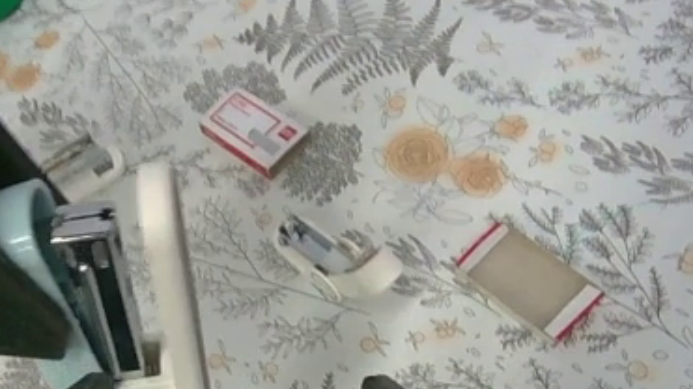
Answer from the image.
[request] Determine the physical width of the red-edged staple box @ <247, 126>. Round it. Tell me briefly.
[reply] roughly 4 centimeters
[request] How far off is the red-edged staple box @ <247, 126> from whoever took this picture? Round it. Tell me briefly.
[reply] 48 centimeters from the camera.
